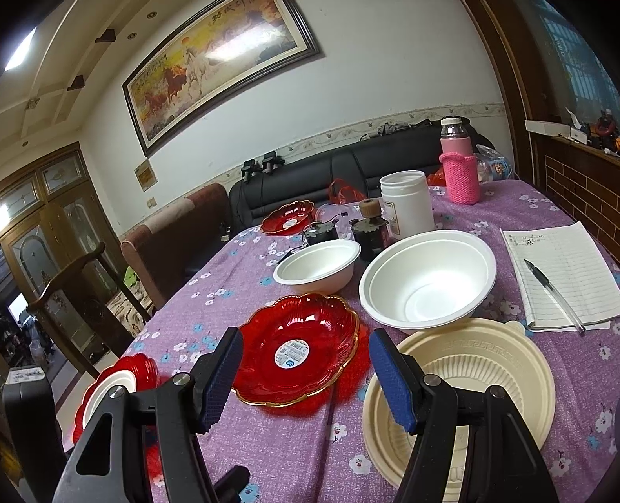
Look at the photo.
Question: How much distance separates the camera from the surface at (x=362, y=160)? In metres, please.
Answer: 1.36

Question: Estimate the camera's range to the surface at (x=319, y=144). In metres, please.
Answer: 1.60

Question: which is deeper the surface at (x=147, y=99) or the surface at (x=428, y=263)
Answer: surface at (x=147, y=99)

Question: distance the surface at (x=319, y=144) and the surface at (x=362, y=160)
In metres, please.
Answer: 0.40

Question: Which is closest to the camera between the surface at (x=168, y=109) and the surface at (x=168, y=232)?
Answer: surface at (x=168, y=232)

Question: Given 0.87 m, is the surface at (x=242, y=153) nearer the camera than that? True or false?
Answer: false

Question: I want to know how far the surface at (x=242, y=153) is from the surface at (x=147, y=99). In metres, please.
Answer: 1.29

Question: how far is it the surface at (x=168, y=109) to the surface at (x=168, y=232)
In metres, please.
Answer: 1.29

